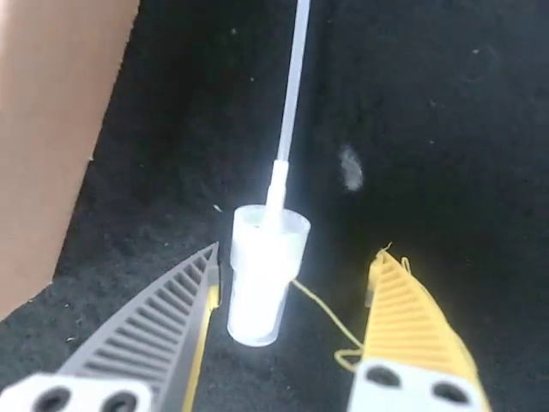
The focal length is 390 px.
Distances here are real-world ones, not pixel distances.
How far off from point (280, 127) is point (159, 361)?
0.264ft

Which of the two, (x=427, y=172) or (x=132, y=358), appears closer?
(x=132, y=358)

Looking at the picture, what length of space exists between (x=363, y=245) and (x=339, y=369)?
1.93 inches

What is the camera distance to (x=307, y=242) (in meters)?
0.138

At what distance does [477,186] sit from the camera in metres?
0.127

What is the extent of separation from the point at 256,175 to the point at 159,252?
0.047 metres

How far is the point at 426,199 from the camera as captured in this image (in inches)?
5.09

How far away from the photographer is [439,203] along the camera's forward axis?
0.129 meters

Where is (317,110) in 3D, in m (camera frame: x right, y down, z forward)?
(0.018, -0.030, 0.128)

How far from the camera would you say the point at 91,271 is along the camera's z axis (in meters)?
0.149

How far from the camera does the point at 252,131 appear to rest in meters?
0.132

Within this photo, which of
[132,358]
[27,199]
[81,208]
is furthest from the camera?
[81,208]

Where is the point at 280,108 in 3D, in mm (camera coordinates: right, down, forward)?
(5, -31, 130)

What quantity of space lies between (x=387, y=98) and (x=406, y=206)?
0.036 meters

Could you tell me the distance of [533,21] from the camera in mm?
115

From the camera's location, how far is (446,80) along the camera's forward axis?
4.77 inches

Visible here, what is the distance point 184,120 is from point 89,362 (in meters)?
0.082

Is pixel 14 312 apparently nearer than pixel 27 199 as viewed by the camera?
No

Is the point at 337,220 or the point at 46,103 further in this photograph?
the point at 337,220

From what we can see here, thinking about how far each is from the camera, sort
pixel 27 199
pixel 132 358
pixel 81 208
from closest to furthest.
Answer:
pixel 132 358 < pixel 27 199 < pixel 81 208

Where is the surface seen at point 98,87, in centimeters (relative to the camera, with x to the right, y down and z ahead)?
(-5.3, -3.6, 12.4)

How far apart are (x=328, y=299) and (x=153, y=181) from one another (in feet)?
0.249

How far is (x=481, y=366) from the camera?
138mm
